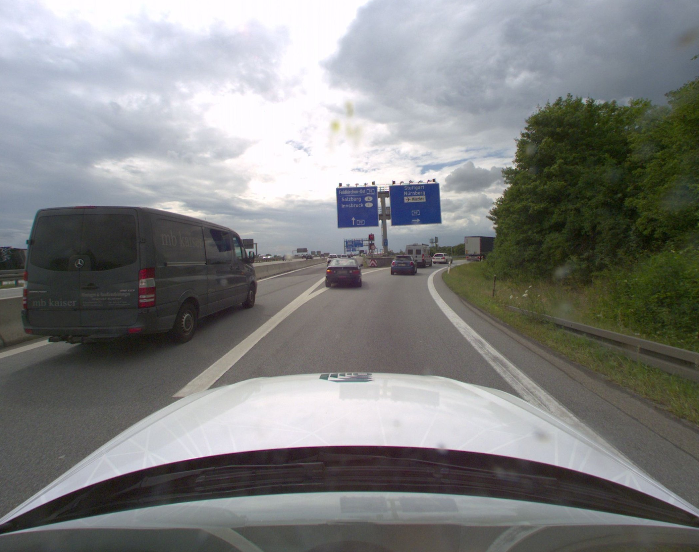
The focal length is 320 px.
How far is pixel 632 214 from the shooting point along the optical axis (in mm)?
12363

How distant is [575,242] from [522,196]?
372 centimetres

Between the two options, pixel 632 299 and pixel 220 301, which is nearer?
pixel 220 301

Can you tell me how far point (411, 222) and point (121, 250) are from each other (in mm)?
42467

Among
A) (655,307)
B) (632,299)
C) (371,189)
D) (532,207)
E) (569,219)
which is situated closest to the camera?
(655,307)

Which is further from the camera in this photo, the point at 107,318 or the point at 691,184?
the point at 691,184

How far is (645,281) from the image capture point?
7.43 metres

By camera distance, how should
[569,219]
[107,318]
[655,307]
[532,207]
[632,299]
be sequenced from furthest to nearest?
1. [532,207]
2. [569,219]
3. [632,299]
4. [655,307]
5. [107,318]

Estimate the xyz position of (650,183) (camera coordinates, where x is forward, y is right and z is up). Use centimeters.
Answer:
(1017, 947, 290)

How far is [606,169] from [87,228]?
54.2 ft

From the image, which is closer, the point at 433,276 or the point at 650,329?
the point at 650,329

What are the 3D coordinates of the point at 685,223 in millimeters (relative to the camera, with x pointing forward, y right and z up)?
(8689, 8933, 1401)

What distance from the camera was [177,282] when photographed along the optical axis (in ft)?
17.8

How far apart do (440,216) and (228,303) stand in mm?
40665

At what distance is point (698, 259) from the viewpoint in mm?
6587

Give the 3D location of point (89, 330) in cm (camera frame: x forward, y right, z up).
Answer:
(367, -298, -62)

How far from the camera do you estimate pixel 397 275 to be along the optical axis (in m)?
22.9

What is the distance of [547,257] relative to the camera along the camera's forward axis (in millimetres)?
14747

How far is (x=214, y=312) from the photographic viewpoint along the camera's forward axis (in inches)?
272

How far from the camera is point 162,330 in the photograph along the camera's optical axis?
5.05 m

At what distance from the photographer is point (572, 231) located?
1326 cm

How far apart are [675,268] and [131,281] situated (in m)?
10.1

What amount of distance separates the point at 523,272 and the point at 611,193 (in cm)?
584
